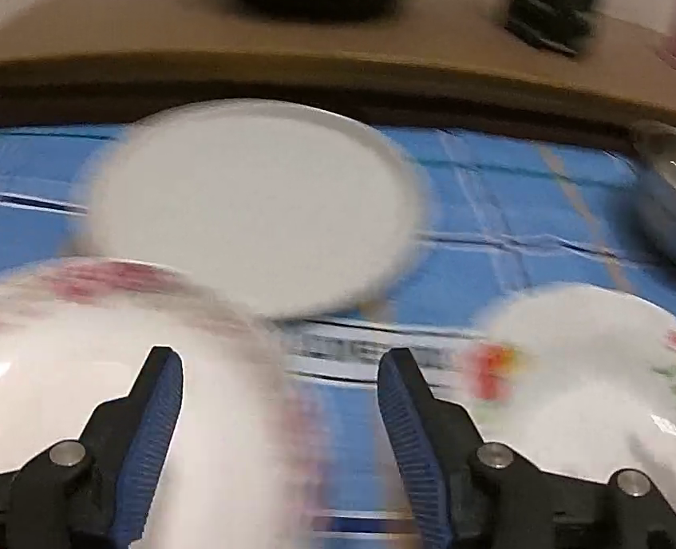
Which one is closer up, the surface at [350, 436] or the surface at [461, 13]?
surface at [350, 436]
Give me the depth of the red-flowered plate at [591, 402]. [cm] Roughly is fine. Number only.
20
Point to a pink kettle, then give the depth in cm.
pink kettle not found
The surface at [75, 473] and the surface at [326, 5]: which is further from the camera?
surface at [326, 5]
